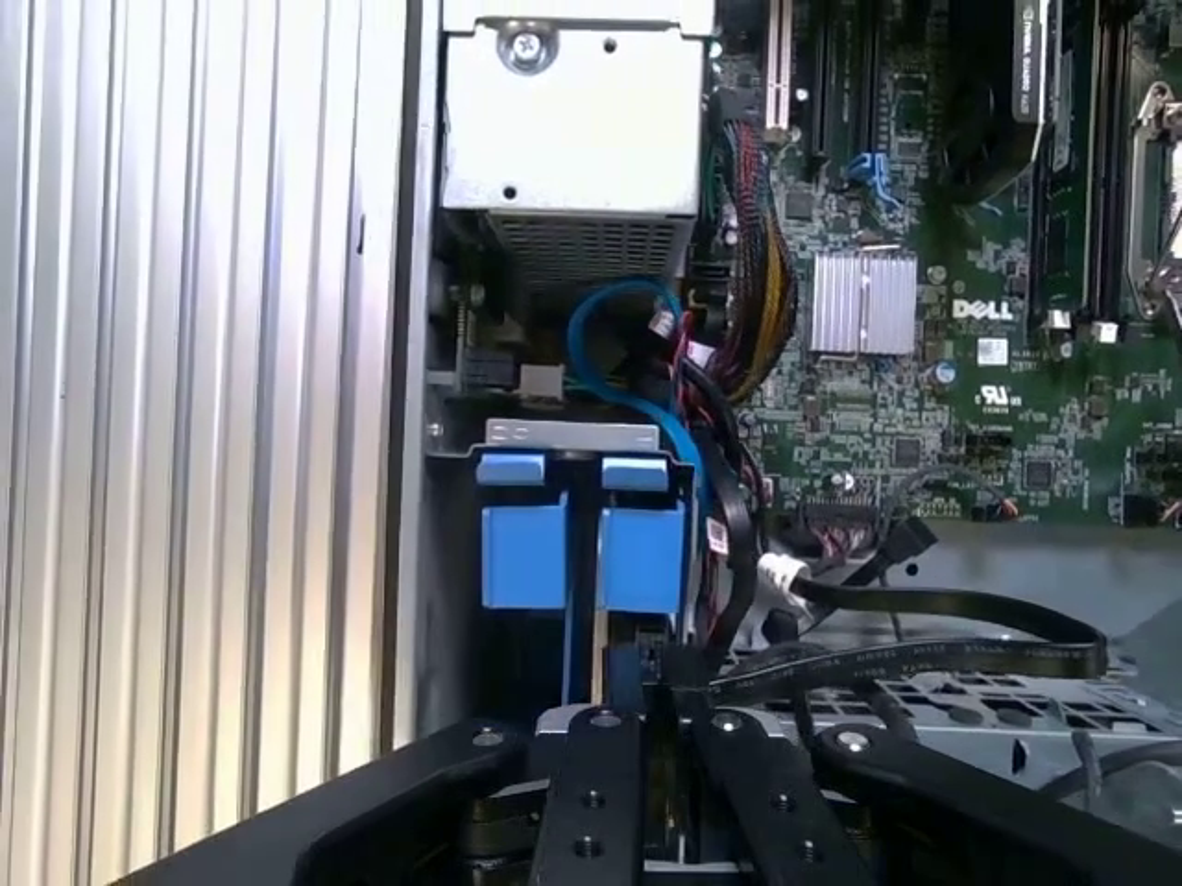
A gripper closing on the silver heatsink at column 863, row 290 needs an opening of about 42 mm.
